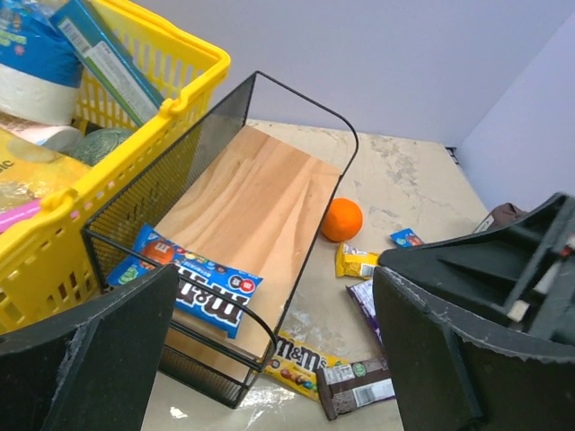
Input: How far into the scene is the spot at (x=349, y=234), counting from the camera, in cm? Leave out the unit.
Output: 59.3
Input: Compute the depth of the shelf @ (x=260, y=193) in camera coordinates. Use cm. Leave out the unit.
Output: 41.9
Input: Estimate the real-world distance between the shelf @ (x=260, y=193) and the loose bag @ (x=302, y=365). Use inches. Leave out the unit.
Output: 9.1
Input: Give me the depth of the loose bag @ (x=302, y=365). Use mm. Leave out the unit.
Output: 458
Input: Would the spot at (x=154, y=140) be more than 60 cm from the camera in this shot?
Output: no
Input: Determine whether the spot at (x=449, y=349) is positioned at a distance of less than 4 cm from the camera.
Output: no
